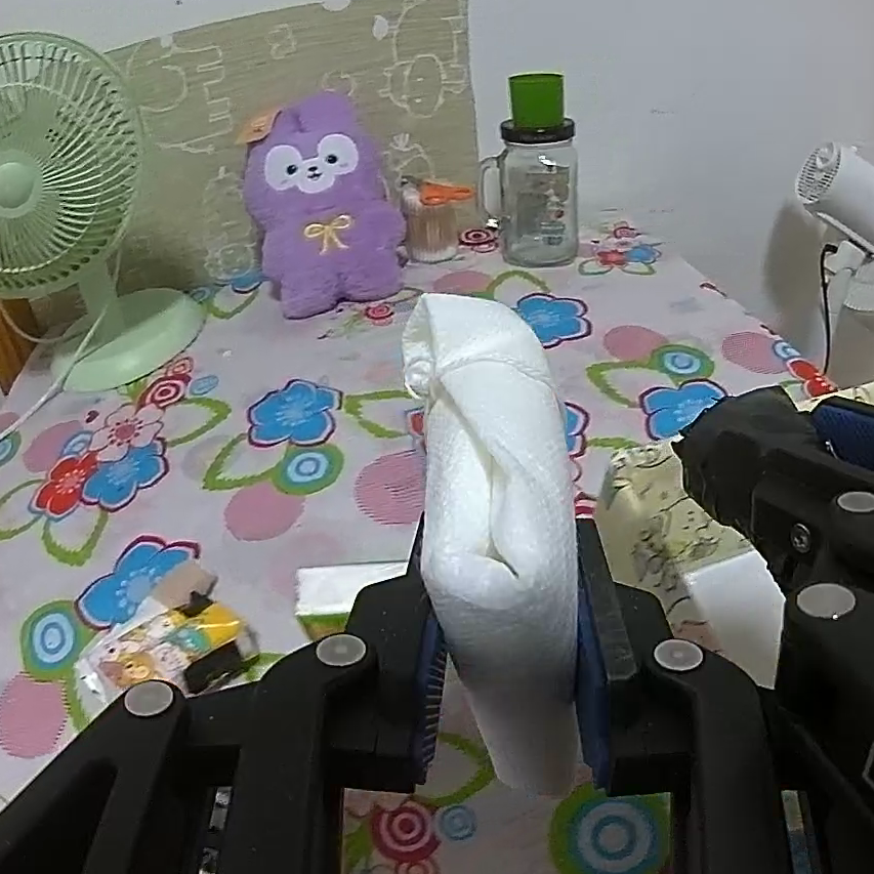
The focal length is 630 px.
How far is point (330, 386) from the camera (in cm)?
48.1
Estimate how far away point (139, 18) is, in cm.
50.0
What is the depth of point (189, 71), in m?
0.550
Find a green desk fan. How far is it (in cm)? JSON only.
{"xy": [24, 140], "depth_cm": 34.3}
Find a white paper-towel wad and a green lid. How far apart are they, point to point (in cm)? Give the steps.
White paper-towel wad: pixel (496, 551), depth ~ 8.0 cm
Green lid: pixel (536, 94), depth ~ 54.9 cm
Gap in the image plane ~ 28.1 cm
Depth gap = 54.9 - 8.0 = 46.9 cm
Straight-line distance = sqrt(gap in the image plane**2 + depth gap**2) = sqrt(28.1**2 + 46.9**2) = 54.7 cm
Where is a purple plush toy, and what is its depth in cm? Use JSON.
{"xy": [315, 191], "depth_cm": 55.6}
